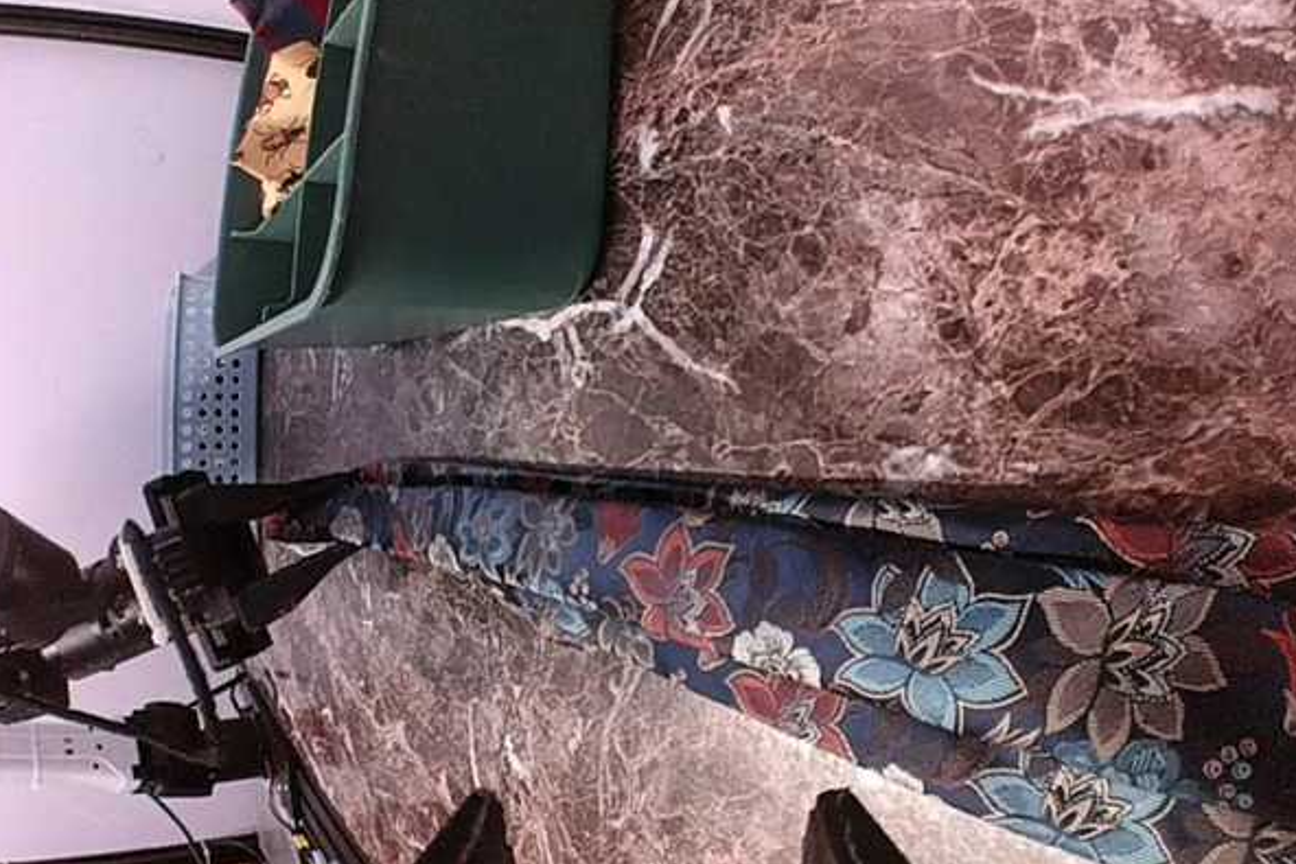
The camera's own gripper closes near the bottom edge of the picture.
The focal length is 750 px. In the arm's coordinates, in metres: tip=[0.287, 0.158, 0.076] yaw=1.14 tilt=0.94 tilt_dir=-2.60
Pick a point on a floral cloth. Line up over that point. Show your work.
Floral cloth: at (1146, 696)
Where the gripper would land: (885, 726)
Offset right in the image ~ 0.050 m
Offset up in the image ~ 0.014 m
Image right, in the arm's axes = (cos(yaw), sin(yaw)) = (cos(1.14), sin(1.14)) = (0.418, 0.909)
Image up, in the arm's axes = (-sin(yaw), cos(yaw)) = (-0.909, 0.418)
Move = offset right * image right + offset up * image up = 0.050 * (0.418, 0.909) + 0.014 * (-0.909, 0.418) = (0.008, 0.051) m
Target = tip + move = (0.287, 0.158) + (0.008, 0.051) = (0.295, 0.209) m
Length of the move = sqrt(0.008**2 + 0.051**2) = 0.052 m
Lined up before the move (within 0.02 m)? 0.052 >= 0.02, so no
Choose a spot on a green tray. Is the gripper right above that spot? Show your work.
Green tray: at (445, 211)
Where the gripper would land: (885, 726)
Offset right in the image ~ -0.093 m
Offset up in the image ~ 0.113 m
Image right, in the arm's axes = (cos(yaw), sin(yaw)) = (cos(1.14), sin(1.14)) = (0.418, 0.909)
Image up, in the arm's axes = (-sin(yaw), cos(yaw)) = (-0.909, 0.418)
Move = offset right * image right + offset up * image up = -0.093 * (0.418, 0.909) + 0.113 * (-0.909, 0.418) = (-0.142, -0.037) m
Target = tip + move = (0.287, 0.158) + (-0.142, -0.037) = (0.145, 0.121) m
Length of the move = sqrt((-0.142)**2 + (-0.037)**2) = 0.147 m
Lined up (within 0.02 m)? 0.147 >= 0.02, so no
